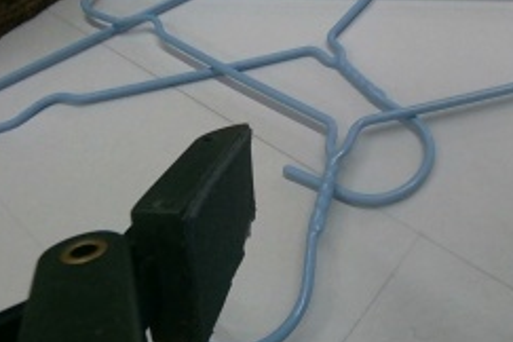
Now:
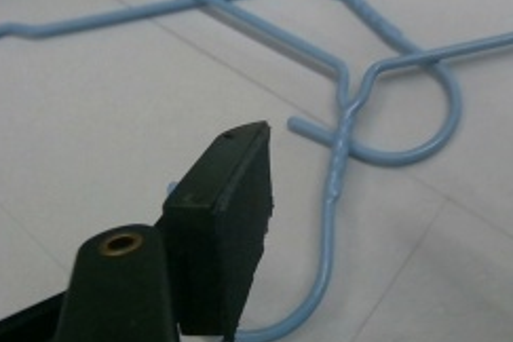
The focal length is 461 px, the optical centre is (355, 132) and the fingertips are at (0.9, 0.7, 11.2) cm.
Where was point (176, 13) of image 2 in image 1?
[196, 82]
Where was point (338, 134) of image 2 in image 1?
[325, 177]
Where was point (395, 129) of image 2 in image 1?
[376, 175]
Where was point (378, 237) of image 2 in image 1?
[356, 268]
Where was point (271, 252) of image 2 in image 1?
[259, 280]
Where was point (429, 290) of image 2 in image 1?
[400, 315]
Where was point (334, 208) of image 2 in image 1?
[317, 240]
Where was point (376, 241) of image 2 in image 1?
[354, 271]
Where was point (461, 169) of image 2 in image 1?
[433, 209]
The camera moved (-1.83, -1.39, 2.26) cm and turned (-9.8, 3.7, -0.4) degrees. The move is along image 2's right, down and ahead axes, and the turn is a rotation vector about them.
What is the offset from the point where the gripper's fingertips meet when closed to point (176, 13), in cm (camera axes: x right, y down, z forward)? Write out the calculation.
Same point in image 1: (196, 82)
Lens distortion: small
Corrected for the turn = (196, 82) rotated by (9.8, -3.7, 0.4) degrees = (156, -4)
Shift in x = 156 − 176 = -20 px
Pixels from centre = 156 − 355 = -199 px
Depth = (focal length × move right − pixels from centre × move ahead) ÷ shift = (461 × (-1.83) − (-199) × 2.26) ÷ (-20) = (-843.63 − (-449.74)) ÷ (-20) = -393.89 ÷ (-20) = 19.7 cm
Right of the camera = (x − centre x) × depth ÷ focal length = (176 − 355) × 19.7 ÷ 461 = -7.6 cm
Down from the camera = (y − centre y) × depth ÷ focal length = (13 − 132) × 19.7 ÷ 461 = -5.1 cm
Offset = (right, down, depth) − fingertips = (-7.6, -5.1, 19.7) − (0.9, 0.7, 11.2) = (-8.5, -5.8, 8.5) cm
Between the fingers? no
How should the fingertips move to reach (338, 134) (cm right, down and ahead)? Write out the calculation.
Same point in image 1: (325, 177)
Lens distortion: small
Corrected for the turn = (325, 177) rotated by (9.8, -3.7, 0.4) degrees = (295, 98)
Shift in x = 295 − 338 = -43 px
Pixels from centre = 295 − 355 = -60 px
Depth = (focal length × move right − pixels from centre × move ahead) ÷ shift = (461 × (-1.83) − (-60) × 2.26) ÷ (-43) = (-843.63 − (-135.6)) ÷ (-43) = -708.03 ÷ (-43) = 16.5 cm
Right of the camera = (x − centre x) × depth ÷ focal length = (338 − 355) × 16.5 ÷ 461 = -0.6 cm
Down from the camera = (y − centre y) × depth ÷ focal length = (134 − 132) × 16.5 ÷ 461 = 0.1 cm
Offset = (right, down, depth) − fingertips = (-0.6, 0.1, 16.5) − (0.9, 0.7, 11.2) = (-1.5, -0.6, 5.3) cm
Between the fingers? no
